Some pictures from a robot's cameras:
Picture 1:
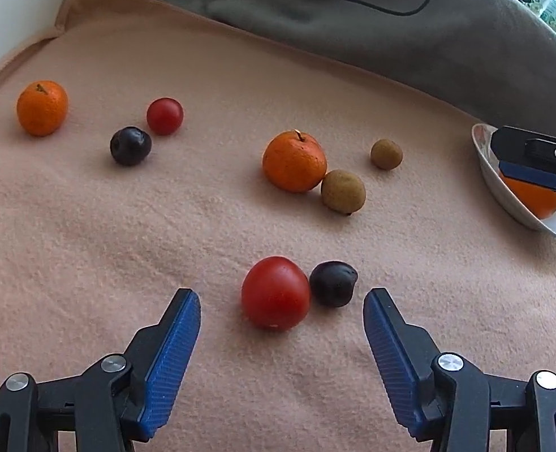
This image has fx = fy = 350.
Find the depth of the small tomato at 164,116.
208 millimeters
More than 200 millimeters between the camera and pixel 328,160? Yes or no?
yes
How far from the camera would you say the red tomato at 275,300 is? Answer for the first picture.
144 millimeters
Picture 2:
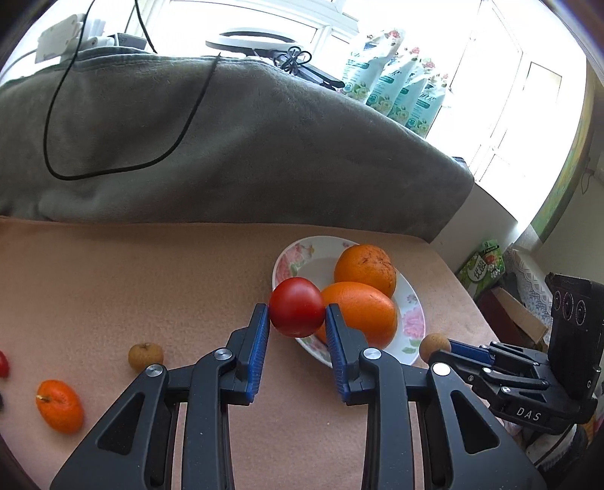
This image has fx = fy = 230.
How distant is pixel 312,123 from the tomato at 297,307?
180 millimeters
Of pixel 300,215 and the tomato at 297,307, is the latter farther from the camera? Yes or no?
no
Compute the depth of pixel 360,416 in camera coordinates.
156 millimeters
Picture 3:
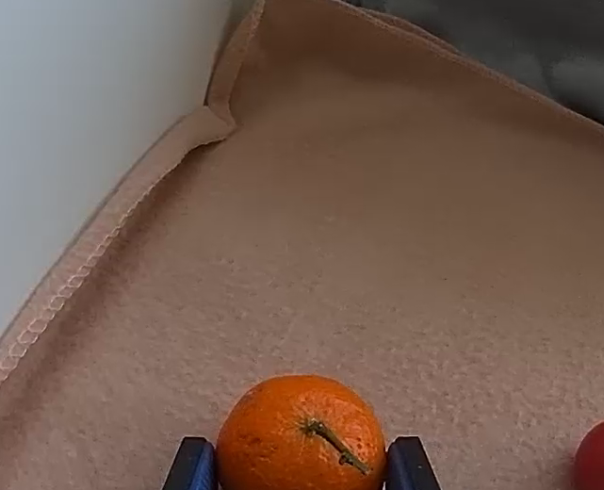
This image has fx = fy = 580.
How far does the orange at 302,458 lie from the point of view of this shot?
103 millimeters
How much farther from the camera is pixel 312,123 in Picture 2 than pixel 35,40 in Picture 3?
92 millimeters
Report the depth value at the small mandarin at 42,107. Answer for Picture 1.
168 millimeters
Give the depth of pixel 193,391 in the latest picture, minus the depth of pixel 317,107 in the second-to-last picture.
-58 millimeters
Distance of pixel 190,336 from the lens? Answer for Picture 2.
167 millimeters
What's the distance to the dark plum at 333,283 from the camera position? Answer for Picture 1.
167 millimeters
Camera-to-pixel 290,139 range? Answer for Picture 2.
207 millimeters
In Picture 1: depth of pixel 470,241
251 millimeters
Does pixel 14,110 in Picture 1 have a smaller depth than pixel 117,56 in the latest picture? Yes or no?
no
